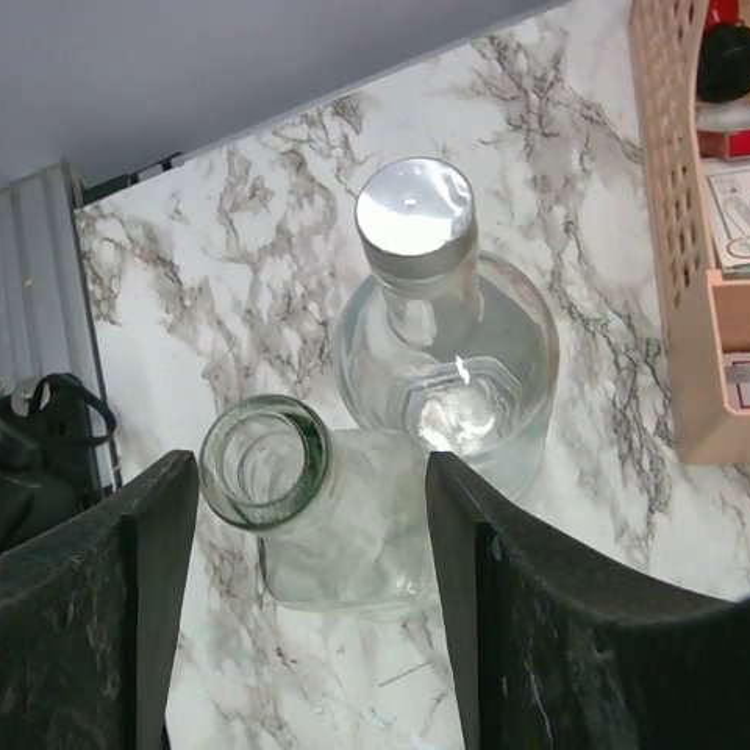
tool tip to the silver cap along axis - 7.5 cm
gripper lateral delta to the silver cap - 2.6 cm right
